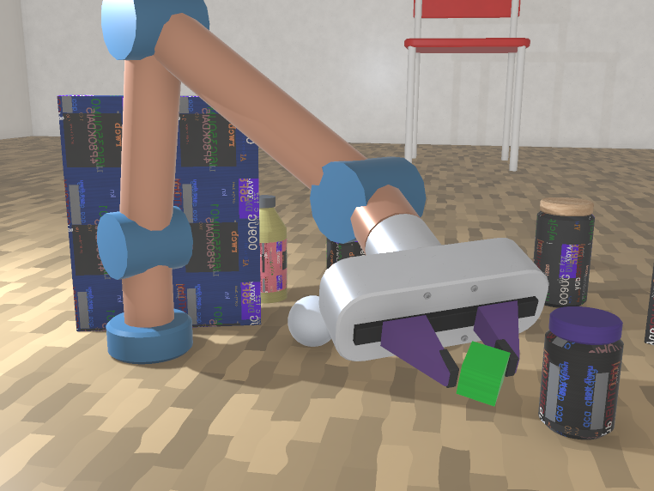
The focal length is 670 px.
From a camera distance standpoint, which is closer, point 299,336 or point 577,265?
point 299,336

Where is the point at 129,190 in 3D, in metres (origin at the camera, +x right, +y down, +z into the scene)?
(-0.197, -0.054, 0.672)

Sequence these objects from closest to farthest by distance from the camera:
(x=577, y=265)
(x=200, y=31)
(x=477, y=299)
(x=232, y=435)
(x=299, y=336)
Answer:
(x=477, y=299) → (x=232, y=435) → (x=200, y=31) → (x=299, y=336) → (x=577, y=265)

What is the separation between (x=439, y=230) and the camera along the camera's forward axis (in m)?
1.387

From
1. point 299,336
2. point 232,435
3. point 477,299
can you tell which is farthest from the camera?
point 299,336

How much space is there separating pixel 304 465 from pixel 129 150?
34.6 cm

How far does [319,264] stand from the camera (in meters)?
1.108

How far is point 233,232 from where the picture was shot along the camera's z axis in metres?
0.793

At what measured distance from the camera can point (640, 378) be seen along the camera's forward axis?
0.675 meters

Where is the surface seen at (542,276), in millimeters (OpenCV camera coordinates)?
(149, 22, 462)

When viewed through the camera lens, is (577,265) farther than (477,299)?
Yes

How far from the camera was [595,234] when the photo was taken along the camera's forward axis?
135.6 cm

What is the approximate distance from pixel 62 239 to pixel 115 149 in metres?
0.599

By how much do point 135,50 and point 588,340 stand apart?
459 millimetres

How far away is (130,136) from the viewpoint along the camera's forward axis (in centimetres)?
65.2

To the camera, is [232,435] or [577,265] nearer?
[232,435]

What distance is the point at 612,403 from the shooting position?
549 mm

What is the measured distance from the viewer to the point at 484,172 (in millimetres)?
2363

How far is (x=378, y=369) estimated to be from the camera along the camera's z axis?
0.695 meters

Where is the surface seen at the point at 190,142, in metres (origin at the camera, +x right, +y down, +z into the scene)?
(-0.154, -0.117, 0.764)

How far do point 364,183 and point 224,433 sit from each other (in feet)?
0.783

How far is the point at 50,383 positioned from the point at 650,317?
648mm

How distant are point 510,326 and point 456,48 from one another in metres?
2.182
